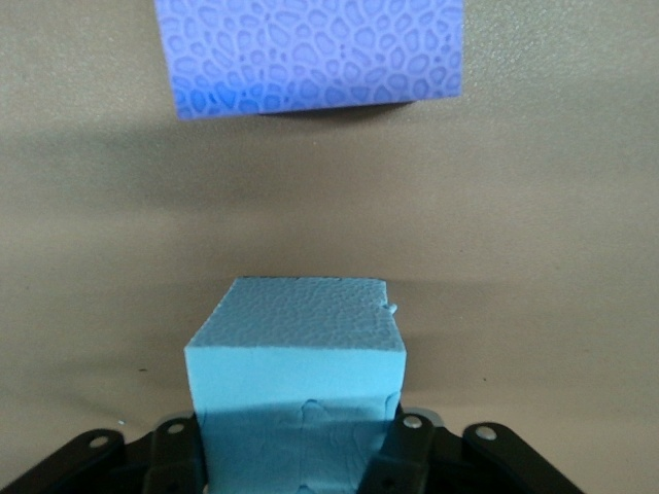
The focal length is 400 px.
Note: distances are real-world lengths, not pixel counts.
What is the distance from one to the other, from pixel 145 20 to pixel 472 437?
164 mm

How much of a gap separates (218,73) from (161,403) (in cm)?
16.2

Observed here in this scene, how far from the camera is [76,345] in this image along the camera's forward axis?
0.18 meters

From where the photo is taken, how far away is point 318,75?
0.08 metres

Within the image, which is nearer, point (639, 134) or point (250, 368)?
point (250, 368)

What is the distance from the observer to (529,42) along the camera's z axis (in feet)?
0.42

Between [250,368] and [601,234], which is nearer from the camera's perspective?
[250,368]

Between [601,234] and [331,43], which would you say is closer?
[331,43]

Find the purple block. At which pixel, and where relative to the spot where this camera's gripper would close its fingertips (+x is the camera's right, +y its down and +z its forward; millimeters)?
(310, 56), offset (7, -97, -87)

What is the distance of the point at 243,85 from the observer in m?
0.08

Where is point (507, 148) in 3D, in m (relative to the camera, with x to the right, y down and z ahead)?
(0.061, -0.035, 0.139)

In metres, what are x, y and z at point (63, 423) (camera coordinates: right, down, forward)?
(-0.131, 0.085, 0.192)

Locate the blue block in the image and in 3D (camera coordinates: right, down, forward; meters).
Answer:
(298, 350), at (-0.009, 0.027, 0.104)

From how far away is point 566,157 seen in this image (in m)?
0.14

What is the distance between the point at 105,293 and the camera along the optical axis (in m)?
0.17

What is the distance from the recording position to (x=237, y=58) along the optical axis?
0.08 meters

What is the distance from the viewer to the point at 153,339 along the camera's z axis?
0.17m

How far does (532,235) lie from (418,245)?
4.3 cm
